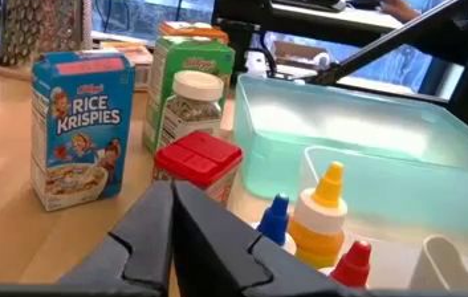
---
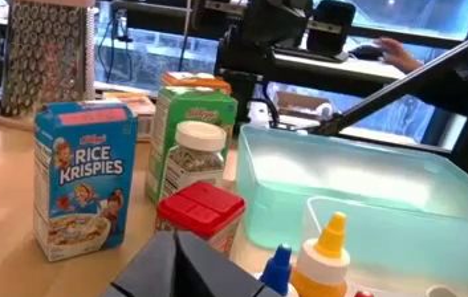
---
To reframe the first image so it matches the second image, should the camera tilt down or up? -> Up
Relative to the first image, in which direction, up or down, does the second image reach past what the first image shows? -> Up
